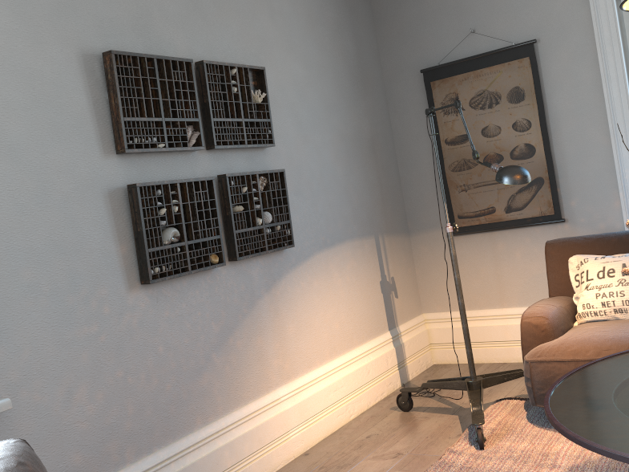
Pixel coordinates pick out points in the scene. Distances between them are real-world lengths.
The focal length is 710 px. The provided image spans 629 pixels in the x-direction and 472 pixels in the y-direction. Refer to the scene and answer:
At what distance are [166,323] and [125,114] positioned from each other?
89cm

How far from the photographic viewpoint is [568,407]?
7.13 feet

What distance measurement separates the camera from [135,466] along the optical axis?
2.83 m

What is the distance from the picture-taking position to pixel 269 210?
12.0 feet

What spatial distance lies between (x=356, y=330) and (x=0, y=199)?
2.32m

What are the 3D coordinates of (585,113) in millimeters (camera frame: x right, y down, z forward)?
(1632, -736, 4209)

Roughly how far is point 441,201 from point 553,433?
1.96 m

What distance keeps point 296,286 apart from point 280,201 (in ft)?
1.54

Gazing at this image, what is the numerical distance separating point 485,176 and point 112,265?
261 cm

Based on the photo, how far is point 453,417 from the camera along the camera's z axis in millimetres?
3775

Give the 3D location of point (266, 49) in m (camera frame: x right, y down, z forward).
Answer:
(-0.26, -1.01, 3.85)

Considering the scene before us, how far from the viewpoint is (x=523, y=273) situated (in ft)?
14.9

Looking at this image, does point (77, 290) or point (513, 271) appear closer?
point (77, 290)

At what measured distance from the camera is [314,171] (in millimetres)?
4096

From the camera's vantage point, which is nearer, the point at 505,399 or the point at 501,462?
the point at 501,462

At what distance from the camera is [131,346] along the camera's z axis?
114 inches

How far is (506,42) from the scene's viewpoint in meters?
4.42

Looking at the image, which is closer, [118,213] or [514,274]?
[118,213]

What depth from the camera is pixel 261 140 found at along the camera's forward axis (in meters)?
3.64

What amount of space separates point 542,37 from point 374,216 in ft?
4.99

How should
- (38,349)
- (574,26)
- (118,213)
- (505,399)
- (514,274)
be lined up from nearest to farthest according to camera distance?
(38,349) → (118,213) → (505,399) → (574,26) → (514,274)

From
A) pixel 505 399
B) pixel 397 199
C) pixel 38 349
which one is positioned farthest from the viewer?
pixel 397 199

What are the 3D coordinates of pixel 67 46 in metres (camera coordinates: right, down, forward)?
(-0.96, -0.74, 2.80)
